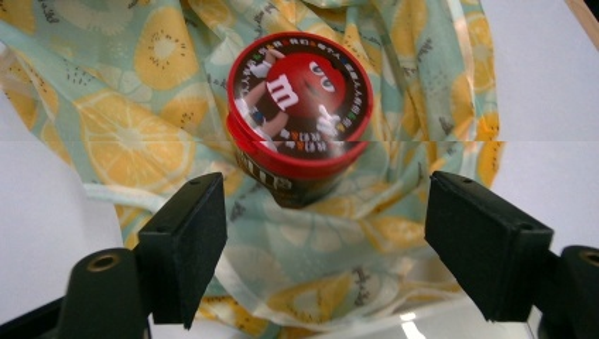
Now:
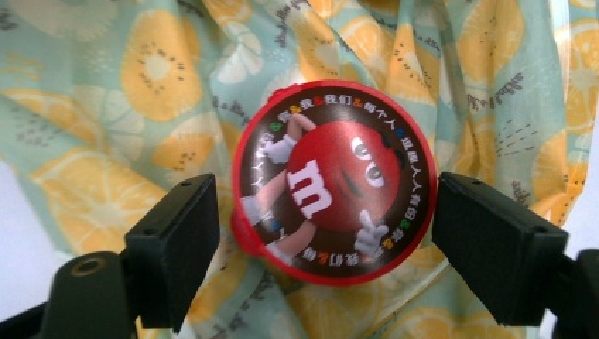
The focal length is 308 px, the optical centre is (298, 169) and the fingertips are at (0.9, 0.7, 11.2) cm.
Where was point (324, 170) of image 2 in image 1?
[292, 80]
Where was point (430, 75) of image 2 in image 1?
[374, 59]
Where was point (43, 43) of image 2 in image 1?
[77, 33]
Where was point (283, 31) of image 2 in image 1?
[259, 34]
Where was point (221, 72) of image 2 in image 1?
[213, 57]
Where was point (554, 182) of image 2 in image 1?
[466, 111]
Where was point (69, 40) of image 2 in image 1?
[96, 33]
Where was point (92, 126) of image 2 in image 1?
[113, 87]
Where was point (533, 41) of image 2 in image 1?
[434, 16]
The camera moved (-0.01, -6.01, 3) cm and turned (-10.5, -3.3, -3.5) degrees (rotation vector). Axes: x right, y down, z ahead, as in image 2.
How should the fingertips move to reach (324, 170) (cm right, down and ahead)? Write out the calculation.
Match in image 1: (292, 80)
Lens distortion: small
Corrected for the turn = (292, 80) rotated by (10.5, 3.3, 3.5) degrees = (318, 15)
Shift in y = 15 - 170 = -155 px
Pixels from centre = 15 - 169 = -154 px
Depth = (focal length * move down - pixels from centre * move ahead) / shift = (308 * (-6.01) - (-154) * 3) / (-155) = (-1851.08 - (-462)) / (-155) = -1389.08 / (-155) = 9.0 cm
Right of the camera = (x - centre x) * depth / focal length = (324 - 298) * 9.0 / 308 = 0.8 cm
Down from the camera = (y - centre y) * depth / focal length = (170 - 169) * 9.0 / 308 = 0.0 cm
From the fingertips = (right, down, depth) - fingertips = (0.8, 0.0, 9.0) - (0.9, 0.7, 11.2) = (-0.1, -0.7, -2.2) cm
Would closing now pinch that exact spot? maybe
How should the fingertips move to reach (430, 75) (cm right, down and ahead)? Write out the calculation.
Match in image 1: (374, 59)
Lens distortion: small
Corrected for the turn = (374, 59) rotated by (10.5, 3.3, 3.5) degrees = (410, -6)
Shift in y = -6 - 75 = -81 px
Pixels from centre = -6 - 169 = -175 px
Depth = (focal length * move down - pixels from centre * move ahead) / shift = (308 * (-6.01) - (-175) * 3) / (-81) = (-1851.08 - (-525)) / (-81) = -1326.08 / (-81) = 16.4 cm
Right of the camera = (x - centre x) * depth / focal length = (430 - 298) * 16.4 / 308 = 7.0 cm
Down from the camera = (y - centre y) * depth / focal length = (75 - 169) * 16.4 / 308 = -5.0 cm
From the fingertips = (right, down, depth) - fingertips = (7.0, -5.0, 16.4) - (0.9, 0.7, 11.2) = (6.1, -5.7, 5.2) cm
Would closing now pinch that exact spot? no
